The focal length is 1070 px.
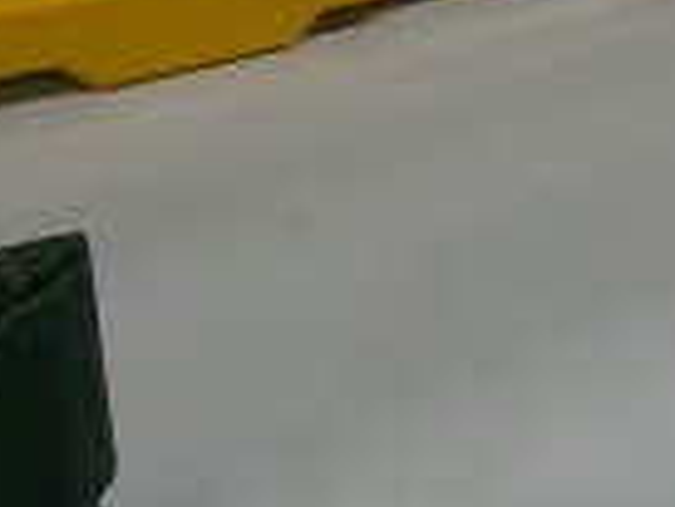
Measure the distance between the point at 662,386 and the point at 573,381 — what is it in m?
0.016

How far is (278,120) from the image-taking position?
248mm

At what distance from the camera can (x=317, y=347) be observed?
194 millimetres

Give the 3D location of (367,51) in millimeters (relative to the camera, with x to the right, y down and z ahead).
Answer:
(8, -51, 273)

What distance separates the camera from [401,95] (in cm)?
25.9

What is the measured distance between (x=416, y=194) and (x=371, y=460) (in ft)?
0.236

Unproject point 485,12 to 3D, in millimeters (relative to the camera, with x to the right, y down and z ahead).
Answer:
(41, -67, 293)

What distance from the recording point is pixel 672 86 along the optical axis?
269 mm

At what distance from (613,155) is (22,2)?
0.431 ft

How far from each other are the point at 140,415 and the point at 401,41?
0.135m

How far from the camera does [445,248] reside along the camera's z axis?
21.6cm

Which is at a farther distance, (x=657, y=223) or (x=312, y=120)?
(x=312, y=120)

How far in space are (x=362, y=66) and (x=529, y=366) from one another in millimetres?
106

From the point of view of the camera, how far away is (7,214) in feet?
0.719

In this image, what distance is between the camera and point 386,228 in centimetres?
22.0

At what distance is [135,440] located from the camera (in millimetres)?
178

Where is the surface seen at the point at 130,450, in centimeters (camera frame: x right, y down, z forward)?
(-3.1, 3.1, 17.6)

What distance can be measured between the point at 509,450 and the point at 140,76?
0.130m

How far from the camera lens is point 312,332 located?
19.7 centimetres
